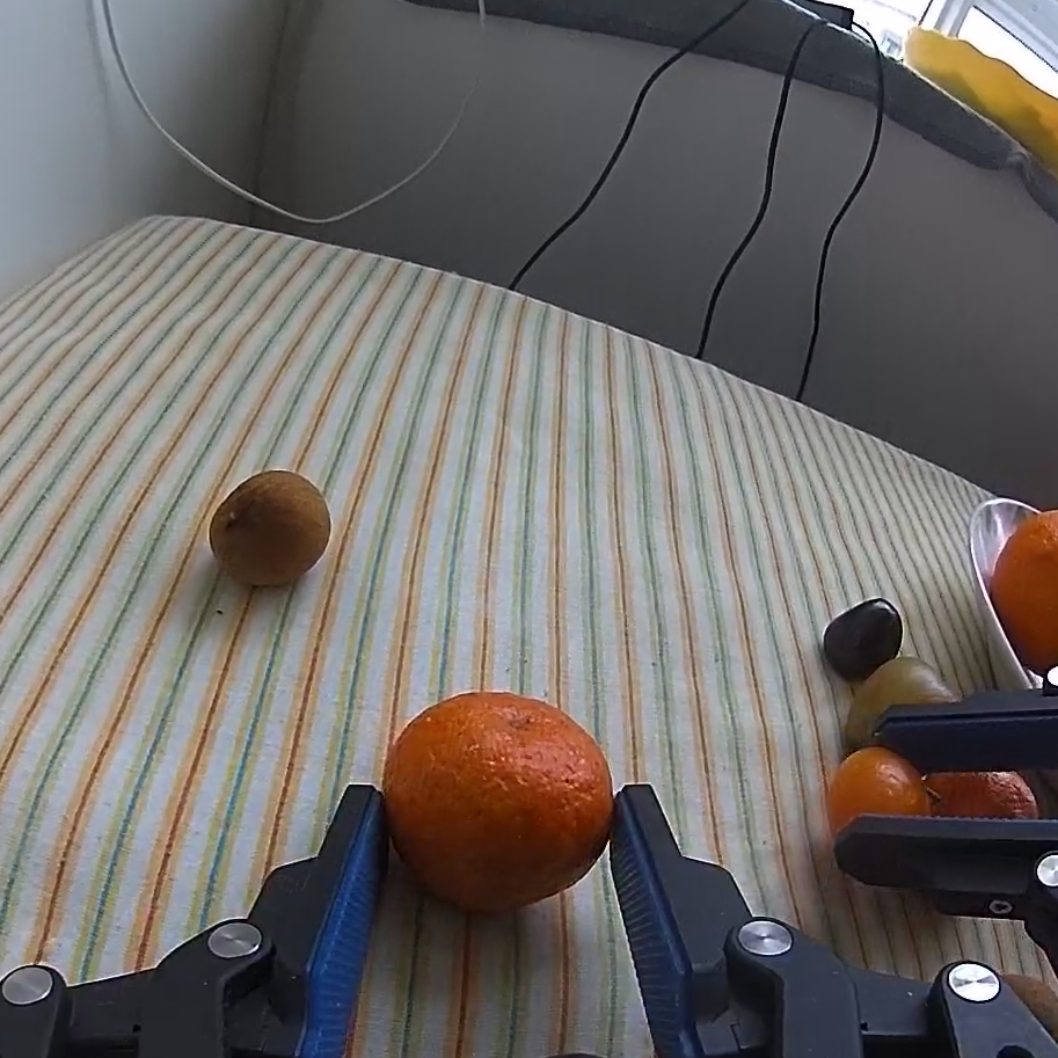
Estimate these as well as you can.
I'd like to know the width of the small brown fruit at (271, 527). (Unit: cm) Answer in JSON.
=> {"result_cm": 2.7}
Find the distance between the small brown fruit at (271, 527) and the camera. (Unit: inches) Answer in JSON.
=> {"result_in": 5.8}
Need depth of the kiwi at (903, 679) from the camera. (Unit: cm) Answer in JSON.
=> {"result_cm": 16.6}
